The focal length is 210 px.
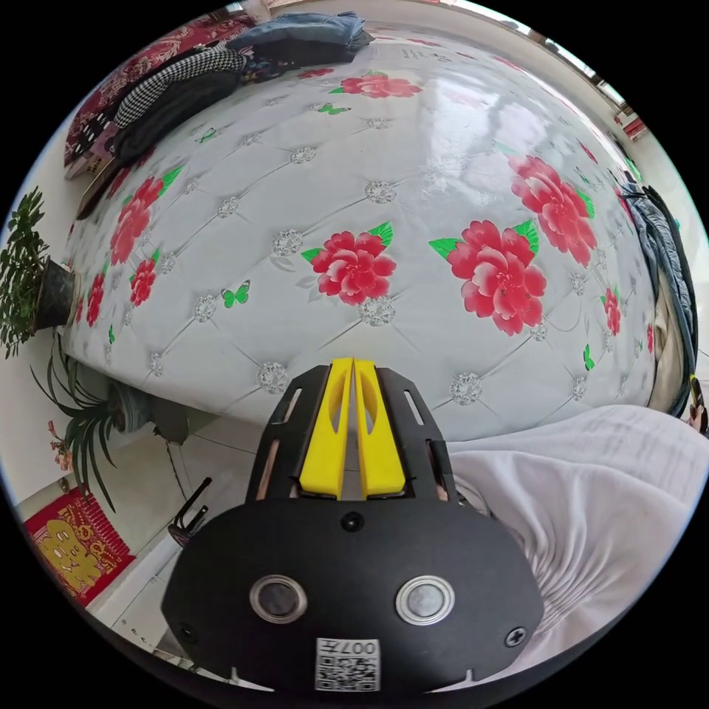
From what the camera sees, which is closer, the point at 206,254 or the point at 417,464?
the point at 417,464

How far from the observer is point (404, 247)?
0.18 m

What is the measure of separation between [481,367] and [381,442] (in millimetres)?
153

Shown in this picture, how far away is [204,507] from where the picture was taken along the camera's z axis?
0.98 m

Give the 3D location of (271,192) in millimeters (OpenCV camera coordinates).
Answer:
(-96, -189, 179)

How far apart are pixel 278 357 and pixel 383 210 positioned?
6.94 inches

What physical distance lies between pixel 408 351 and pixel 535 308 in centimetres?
16.0

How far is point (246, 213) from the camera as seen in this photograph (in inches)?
7.13

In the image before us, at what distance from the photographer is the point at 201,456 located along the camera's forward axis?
1.00 meters

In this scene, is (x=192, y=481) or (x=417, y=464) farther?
(x=192, y=481)

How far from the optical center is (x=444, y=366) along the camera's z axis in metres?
0.18

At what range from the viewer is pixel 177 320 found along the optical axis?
0.19 meters

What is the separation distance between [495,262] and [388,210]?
4.78 inches

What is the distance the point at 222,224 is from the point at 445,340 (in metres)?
0.28

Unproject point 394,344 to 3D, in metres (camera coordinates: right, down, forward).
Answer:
(0.034, -0.014, 0.181)

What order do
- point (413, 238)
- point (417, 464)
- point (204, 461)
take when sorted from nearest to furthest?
point (417, 464), point (413, 238), point (204, 461)

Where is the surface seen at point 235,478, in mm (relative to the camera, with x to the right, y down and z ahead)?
(-710, 698, 991)

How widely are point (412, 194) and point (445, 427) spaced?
23.9cm

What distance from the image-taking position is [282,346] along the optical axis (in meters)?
0.18

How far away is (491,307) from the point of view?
0.18 meters

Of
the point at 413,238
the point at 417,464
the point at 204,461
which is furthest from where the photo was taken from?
the point at 204,461

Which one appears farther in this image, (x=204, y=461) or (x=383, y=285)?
(x=204, y=461)

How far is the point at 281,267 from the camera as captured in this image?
18.3 cm
